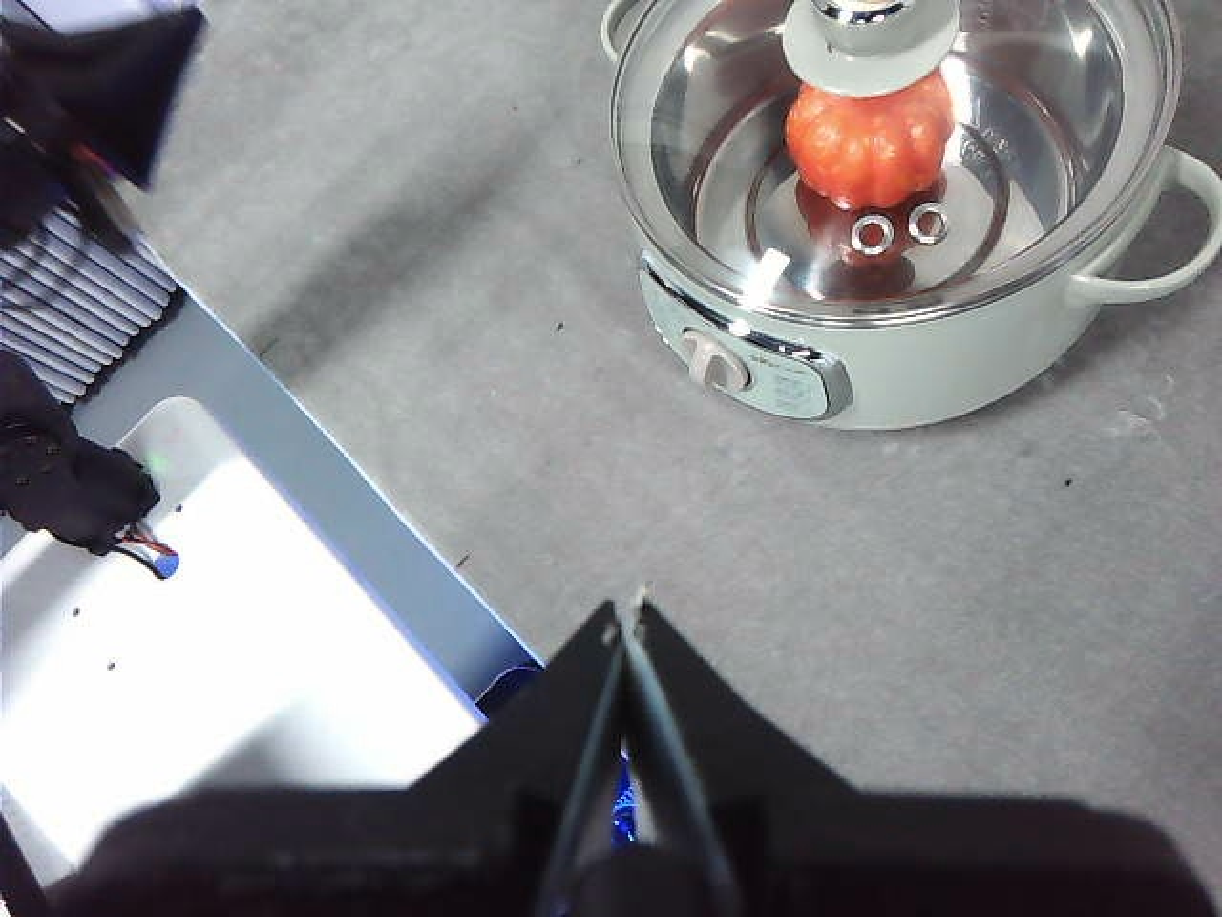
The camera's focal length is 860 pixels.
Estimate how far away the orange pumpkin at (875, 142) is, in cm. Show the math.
True span ≈ 7.3 cm
Edge pixels: (789, 152), (950, 135)
Apparent span = √((950 − 789)² + (152 − 135)²) = 162 px
Distance from the camera = focal length × true span ÷ apparent span = 860 × 7.3 ÷ 162 = 38.8 cm
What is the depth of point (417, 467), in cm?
52.9
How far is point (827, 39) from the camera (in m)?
0.349
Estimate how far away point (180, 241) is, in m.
0.643
